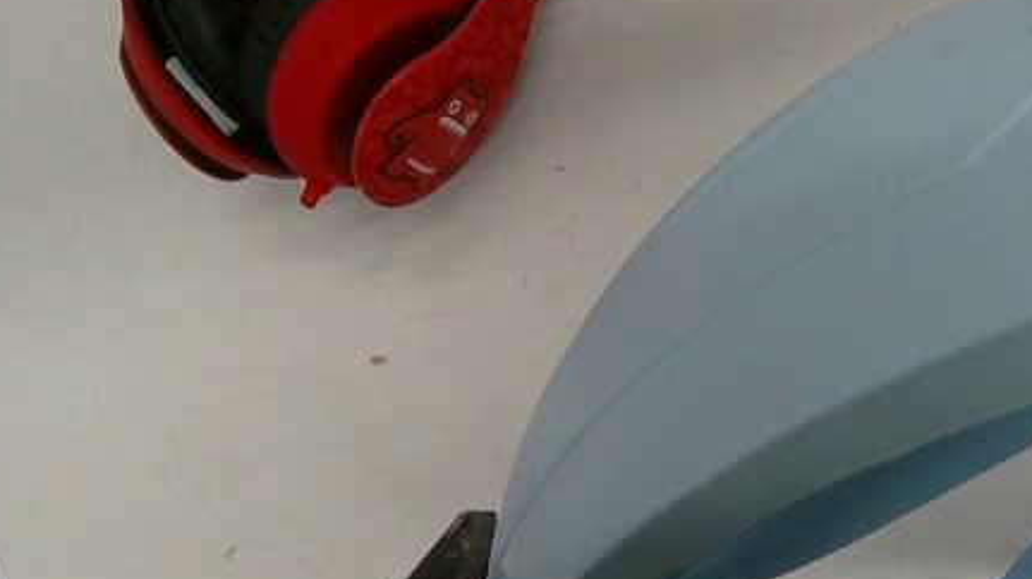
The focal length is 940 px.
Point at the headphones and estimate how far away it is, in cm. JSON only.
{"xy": [348, 58], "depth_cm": 27.3}
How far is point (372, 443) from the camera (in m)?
0.387
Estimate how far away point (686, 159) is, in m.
0.322
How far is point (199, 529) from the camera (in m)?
0.427
